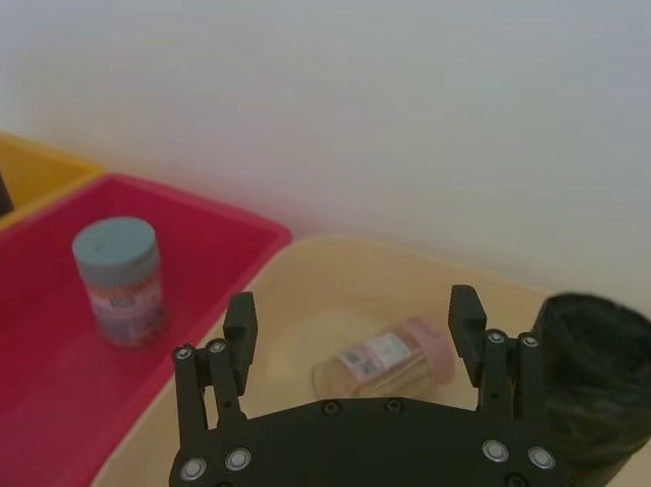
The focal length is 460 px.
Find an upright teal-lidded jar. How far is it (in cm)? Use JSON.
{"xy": [120, 282], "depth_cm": 28.2}
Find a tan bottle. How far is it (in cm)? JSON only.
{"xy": [384, 354], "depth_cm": 24.4}
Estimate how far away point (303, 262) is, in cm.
32.8
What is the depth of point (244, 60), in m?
0.336
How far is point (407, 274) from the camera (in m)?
0.325
